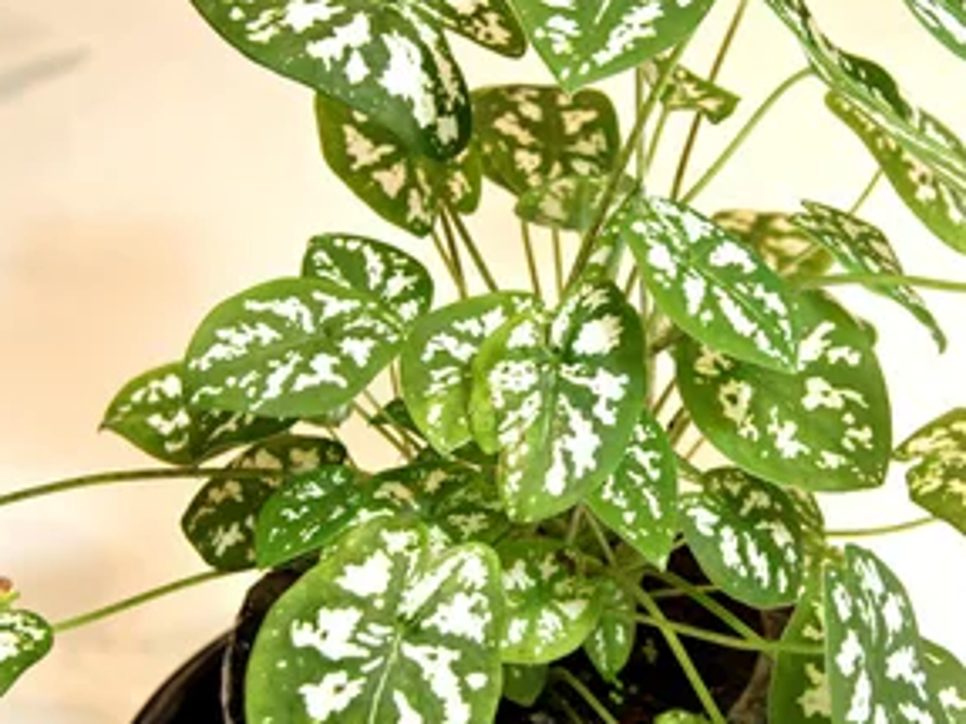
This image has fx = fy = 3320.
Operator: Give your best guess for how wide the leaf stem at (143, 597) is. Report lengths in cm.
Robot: Best guess: 0.2 cm.
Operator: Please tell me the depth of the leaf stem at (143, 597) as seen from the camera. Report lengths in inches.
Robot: 24.2 in.
